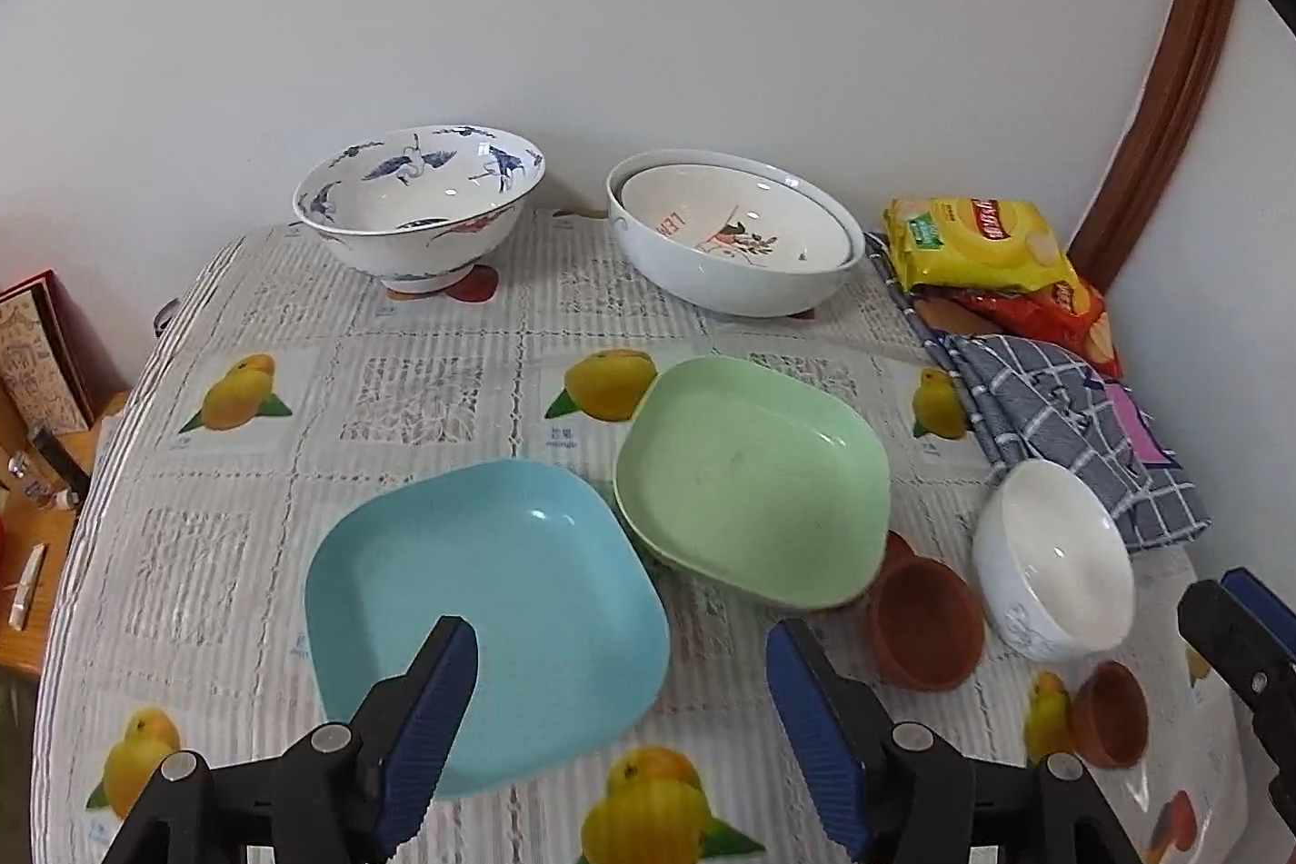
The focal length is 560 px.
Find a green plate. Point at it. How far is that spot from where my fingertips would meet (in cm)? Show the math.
Where the fingertips would meet: pixel (623, 631), depth ~ 13.1 cm
Green plate: pixel (751, 478), depth ~ 30.7 cm
Ahead = object depth - fingertip depth = 30.7 - 13.1 = 17.6 cm
Right of the fingertips ~ 7.1 cm
Down from the fingertips ~ -3.9 cm
Total distance = sqrt(ahead**2 + right**2 + down**2) = sqrt(17.6**2 + 7.1**2 + (-3.9)**2) = 19.4 cm
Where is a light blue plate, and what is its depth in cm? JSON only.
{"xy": [519, 548], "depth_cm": 25.5}
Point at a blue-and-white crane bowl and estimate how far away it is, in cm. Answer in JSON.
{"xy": [407, 207], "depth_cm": 38.9}
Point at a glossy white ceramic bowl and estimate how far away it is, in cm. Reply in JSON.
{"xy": [1053, 568], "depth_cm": 27.2}
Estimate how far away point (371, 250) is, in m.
0.294
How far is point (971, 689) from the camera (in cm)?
24.8
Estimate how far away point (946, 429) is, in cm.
35.6
